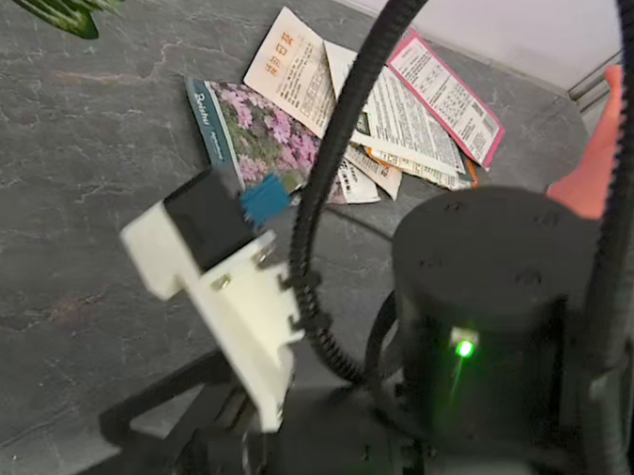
Operator: please estimate depth for point column 38, row 150
Reply in plain English.
Robot: About 40.9 centimetres from the camera.
Operator: please estimate depth for point column 73, row 355
Reply in plain English.
Robot: About 36.6 centimetres from the camera.
Operator: please estimate depth for point column 130, row 189
Reply in plain English.
Robot: About 43.9 centimetres from the camera.
Operator: please estimate depth for point column 199, row 143
Reply in plain English.
Robot: About 49.3 centimetres from the camera.
Operator: please estimate depth for point column 253, row 377
Reply in plain English.
Robot: About 22.1 centimetres from the camera.
